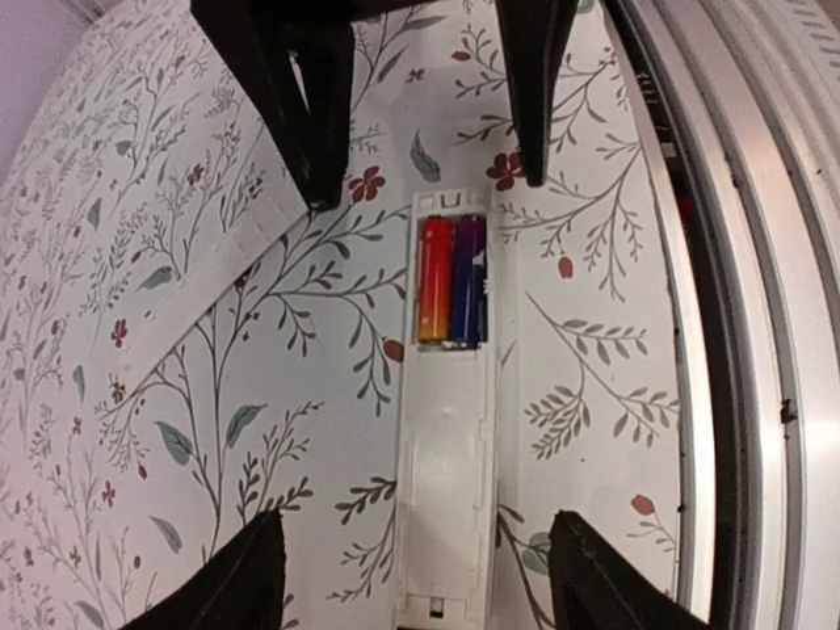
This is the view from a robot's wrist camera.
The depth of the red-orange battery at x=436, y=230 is 6 inches.
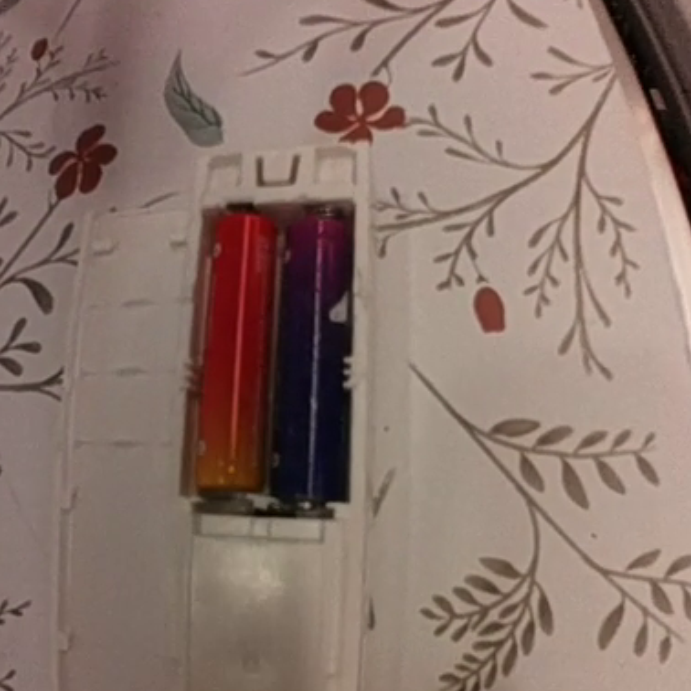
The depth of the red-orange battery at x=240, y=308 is 4 inches.
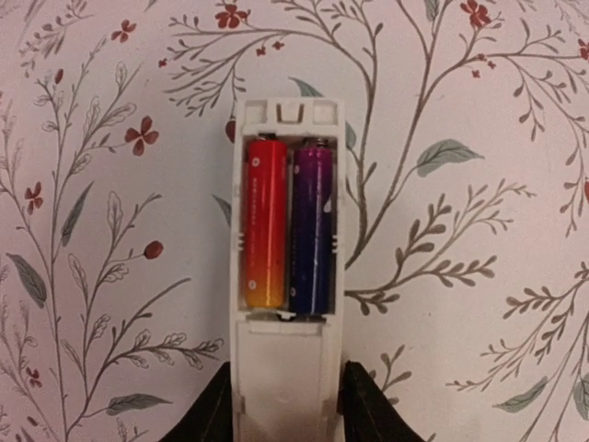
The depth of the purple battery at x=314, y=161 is 3 inches.
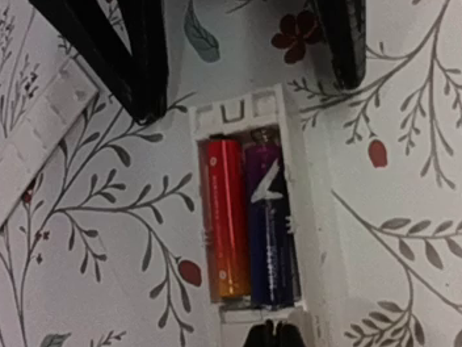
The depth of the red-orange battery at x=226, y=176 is 5 inches.
